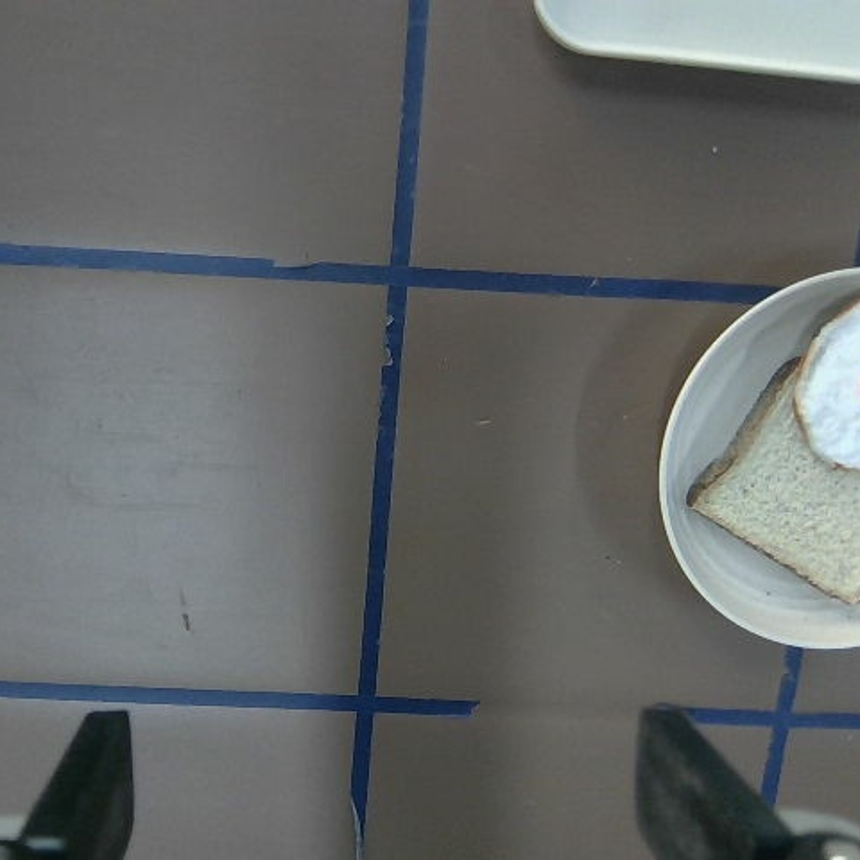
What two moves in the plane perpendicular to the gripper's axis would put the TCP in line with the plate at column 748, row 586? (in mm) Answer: Aligning the claw with the plate at column 748, row 586 in gripper coordinates takes 223 mm right and 59 mm down.
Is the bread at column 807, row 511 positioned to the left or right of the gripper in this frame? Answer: To bring the tool in line with the bread at column 807, row 511, nudge it right.
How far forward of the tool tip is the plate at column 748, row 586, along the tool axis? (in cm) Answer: Measured along the approach axis, the fingertips are short of the plate at column 748, row 586 by 29.0 cm.
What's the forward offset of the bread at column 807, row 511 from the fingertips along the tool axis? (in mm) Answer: The fingertips would draw level with the bread at column 807, row 511 after a forward move of 277 mm.
